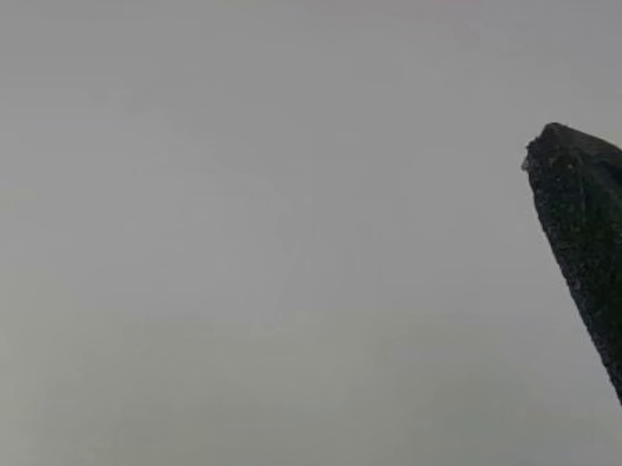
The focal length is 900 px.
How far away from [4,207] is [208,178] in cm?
7.1

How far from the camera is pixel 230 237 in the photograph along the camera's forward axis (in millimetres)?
293

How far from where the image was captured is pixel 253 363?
25.9 cm

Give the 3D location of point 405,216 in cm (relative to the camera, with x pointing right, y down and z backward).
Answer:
(2.9, -0.6, -31.1)

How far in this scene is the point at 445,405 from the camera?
258mm

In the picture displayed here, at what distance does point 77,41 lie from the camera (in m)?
0.36

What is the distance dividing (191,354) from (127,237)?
0.05 m

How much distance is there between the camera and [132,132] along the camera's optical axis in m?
0.32

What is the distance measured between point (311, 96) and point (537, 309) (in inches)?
4.68

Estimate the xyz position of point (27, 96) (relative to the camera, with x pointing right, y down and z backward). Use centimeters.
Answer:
(-11.0, -5.3, -33.4)

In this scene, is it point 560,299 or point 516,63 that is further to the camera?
point 516,63

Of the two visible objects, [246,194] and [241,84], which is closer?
[246,194]

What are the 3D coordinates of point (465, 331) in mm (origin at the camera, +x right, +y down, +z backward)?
(43, 28, -278)

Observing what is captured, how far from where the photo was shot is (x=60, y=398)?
241 mm

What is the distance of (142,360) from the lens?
0.833 feet

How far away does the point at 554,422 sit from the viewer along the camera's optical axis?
26.0 cm

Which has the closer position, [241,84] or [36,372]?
[36,372]

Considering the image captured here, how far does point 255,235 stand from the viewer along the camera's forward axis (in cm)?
29.5

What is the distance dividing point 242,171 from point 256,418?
0.10 metres

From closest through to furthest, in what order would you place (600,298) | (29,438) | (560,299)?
(600,298) → (29,438) → (560,299)

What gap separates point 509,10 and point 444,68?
6.0cm

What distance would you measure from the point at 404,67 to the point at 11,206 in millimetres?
169

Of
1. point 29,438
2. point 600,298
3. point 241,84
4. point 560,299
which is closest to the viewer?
point 600,298
